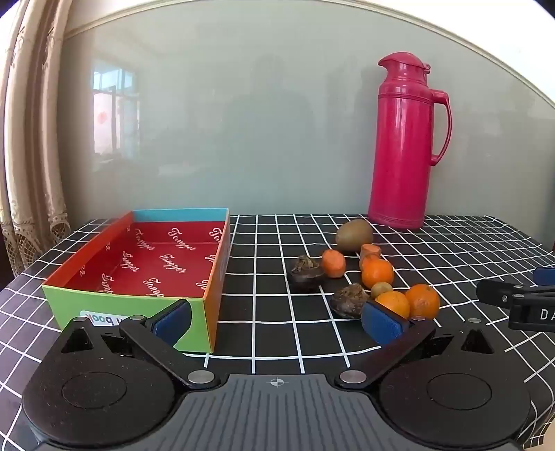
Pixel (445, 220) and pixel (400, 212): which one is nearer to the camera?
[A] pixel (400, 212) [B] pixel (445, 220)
A
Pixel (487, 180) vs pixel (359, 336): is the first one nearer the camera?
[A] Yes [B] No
B
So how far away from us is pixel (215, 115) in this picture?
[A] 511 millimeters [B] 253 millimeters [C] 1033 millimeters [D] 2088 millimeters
A
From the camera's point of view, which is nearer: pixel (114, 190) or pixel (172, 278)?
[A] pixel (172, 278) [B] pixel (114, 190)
A
